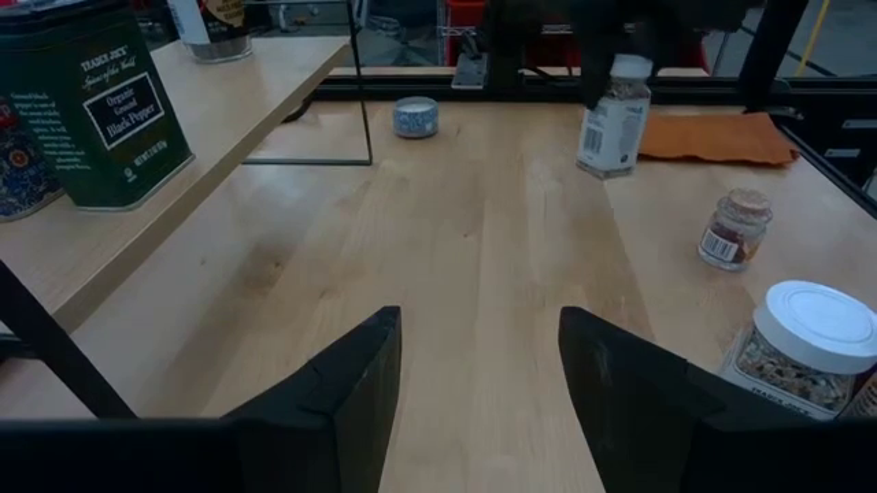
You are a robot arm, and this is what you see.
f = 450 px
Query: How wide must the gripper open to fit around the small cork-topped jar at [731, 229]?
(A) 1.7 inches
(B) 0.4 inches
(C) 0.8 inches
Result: (A) 1.7 inches
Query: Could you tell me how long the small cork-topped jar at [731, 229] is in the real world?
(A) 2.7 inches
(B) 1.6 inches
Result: (A) 2.7 inches
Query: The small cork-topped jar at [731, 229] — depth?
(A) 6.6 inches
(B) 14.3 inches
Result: (B) 14.3 inches
